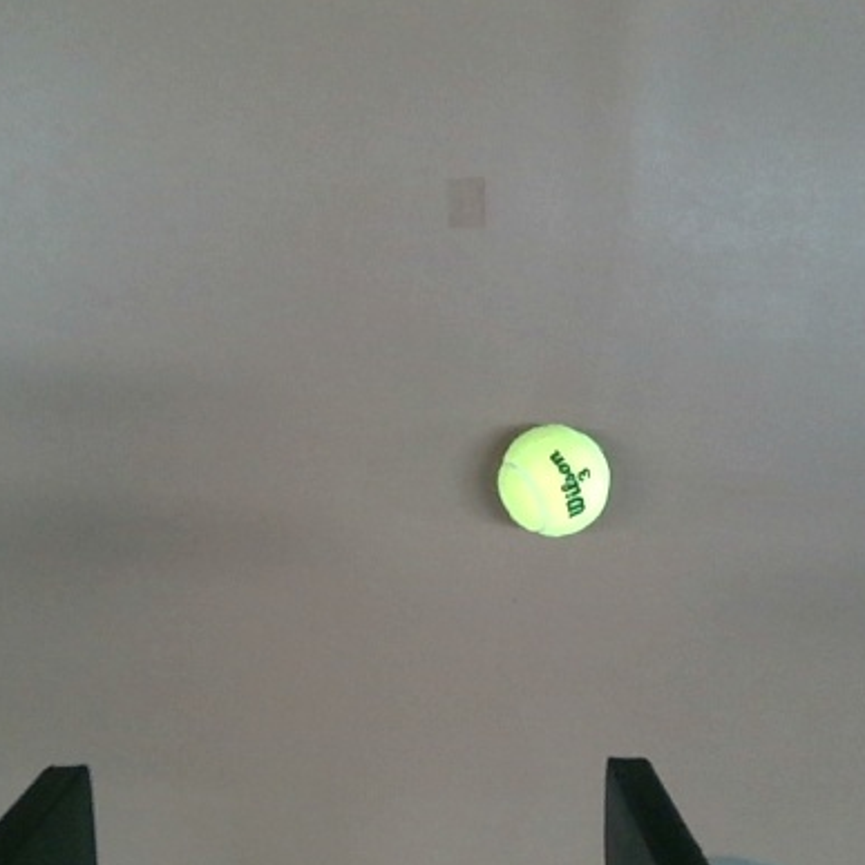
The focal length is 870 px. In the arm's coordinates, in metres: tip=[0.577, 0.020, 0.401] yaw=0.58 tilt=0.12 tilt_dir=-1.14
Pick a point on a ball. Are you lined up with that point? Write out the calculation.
Ball: at (553, 479)
Where the gripper would land: (404, 422)
Gap right in the image ≈ 0.088 m
Gap up in the image ≈ -0.025 m
Image right, in the arm's axes = (cos(yaw), sin(yaw)) = (cos(0.58), sin(0.58)) = (0.836, 0.548)
Image up, in the arm's axes = (-sin(yaw), cos(yaw)) = (-0.548, 0.836)
Move = gap right * image right + gap up * image up = 0.088 * (0.836, 0.548) + (-0.025) * (-0.548, 0.836) = (0.087, 0.027) m
Target = tip + move = (0.577, 0.020) + (0.087, 0.027) = (0.664, 0.047) m
Distance to move = sqrt(0.087^2 + 0.027^2) = 0.091 m
Lined up (within 0.02 m)? 0.091 >= 0.02, so no
